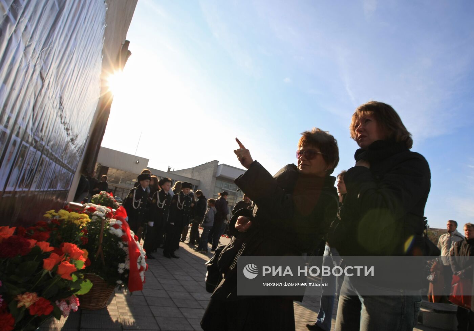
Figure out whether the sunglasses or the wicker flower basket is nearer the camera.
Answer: the sunglasses
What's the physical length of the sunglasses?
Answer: around 0.14 m
